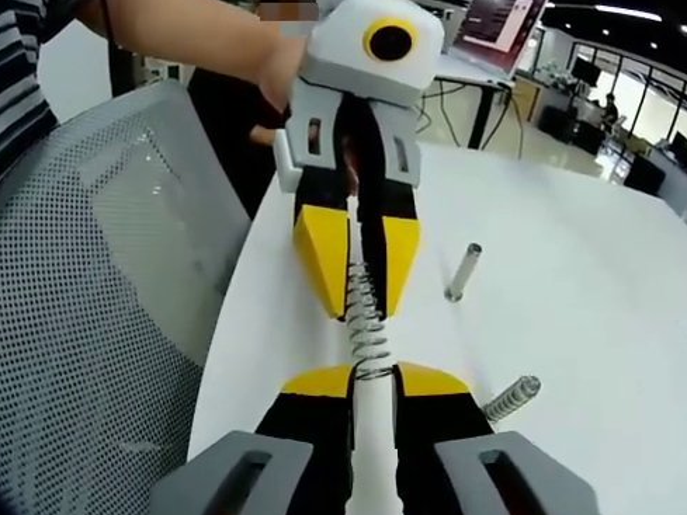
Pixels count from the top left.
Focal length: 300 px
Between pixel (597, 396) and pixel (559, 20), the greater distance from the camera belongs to pixel (559, 20).
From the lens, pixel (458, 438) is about 6.0 centimeters away.
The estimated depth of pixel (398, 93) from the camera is 15.6 centimeters.
